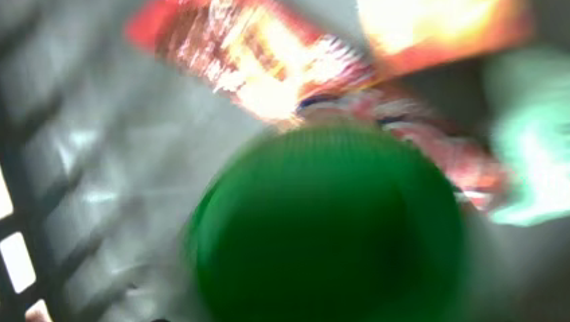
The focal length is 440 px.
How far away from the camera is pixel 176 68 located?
0.669 ft

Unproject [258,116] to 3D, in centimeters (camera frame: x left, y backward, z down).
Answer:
(1.1, -20.6, -2.0)

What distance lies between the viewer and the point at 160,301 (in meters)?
0.235

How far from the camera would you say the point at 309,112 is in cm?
19.4

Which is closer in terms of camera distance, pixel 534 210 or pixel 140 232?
pixel 534 210

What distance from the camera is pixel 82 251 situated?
0.228 meters

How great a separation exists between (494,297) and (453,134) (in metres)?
0.093

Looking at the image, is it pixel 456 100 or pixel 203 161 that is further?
pixel 203 161

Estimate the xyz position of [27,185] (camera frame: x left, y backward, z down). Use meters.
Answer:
(0.119, -0.214, 0.012)

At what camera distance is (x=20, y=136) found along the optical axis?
210mm

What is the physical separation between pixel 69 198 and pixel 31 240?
2.5cm

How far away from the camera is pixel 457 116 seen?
19.6 cm

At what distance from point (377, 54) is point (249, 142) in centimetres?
7.1

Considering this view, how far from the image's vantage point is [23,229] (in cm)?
20.9

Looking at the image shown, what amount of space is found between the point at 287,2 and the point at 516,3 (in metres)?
0.099

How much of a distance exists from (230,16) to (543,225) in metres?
0.178

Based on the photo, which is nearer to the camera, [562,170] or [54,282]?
[562,170]

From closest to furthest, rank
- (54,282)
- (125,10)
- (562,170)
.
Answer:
(562,170) → (125,10) → (54,282)

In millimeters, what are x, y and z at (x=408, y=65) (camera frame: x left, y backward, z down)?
(-54, -189, -42)

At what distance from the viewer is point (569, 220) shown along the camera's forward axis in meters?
0.203

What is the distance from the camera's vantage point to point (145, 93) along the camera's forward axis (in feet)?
0.683

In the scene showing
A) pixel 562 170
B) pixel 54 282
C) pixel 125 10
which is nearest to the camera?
pixel 562 170

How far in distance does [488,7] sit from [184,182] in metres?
0.155
